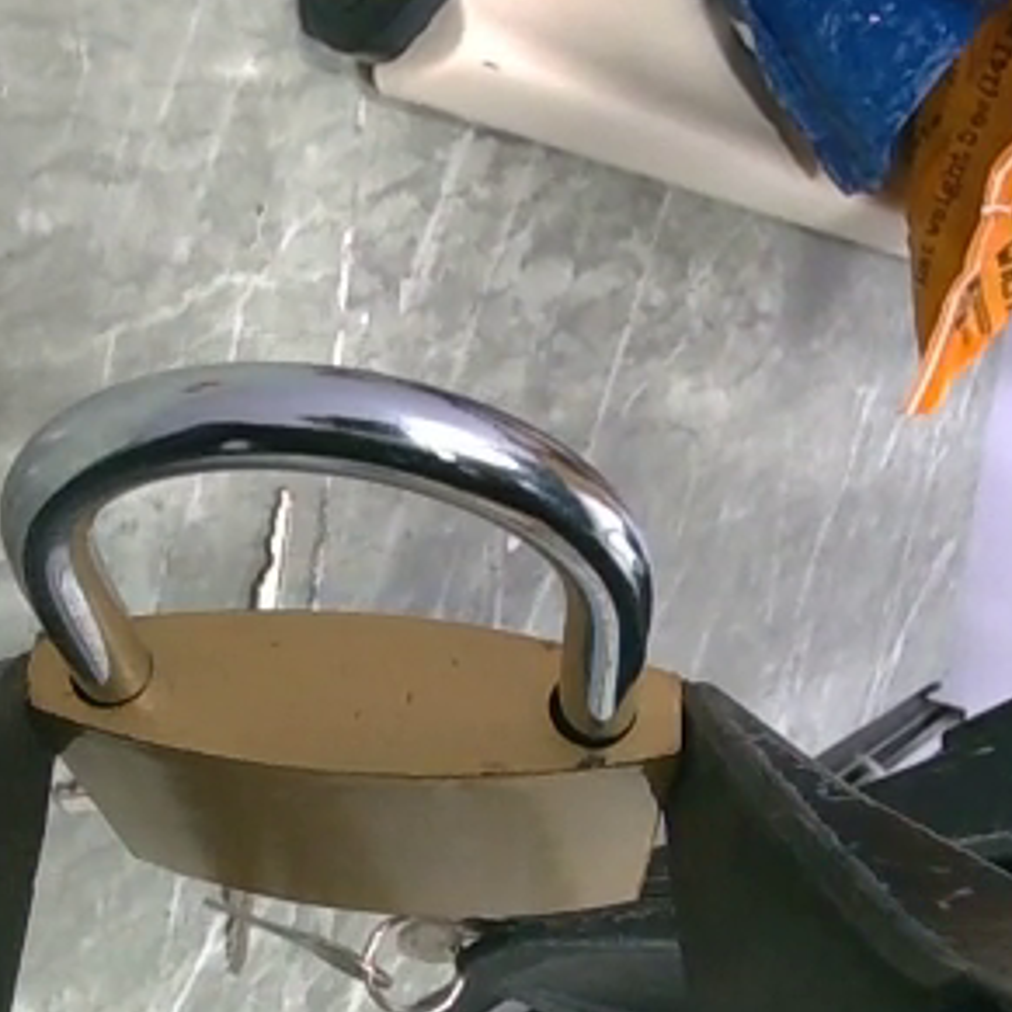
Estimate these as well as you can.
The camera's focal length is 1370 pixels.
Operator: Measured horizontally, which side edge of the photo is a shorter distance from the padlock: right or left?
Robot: left
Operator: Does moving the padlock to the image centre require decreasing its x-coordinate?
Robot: no
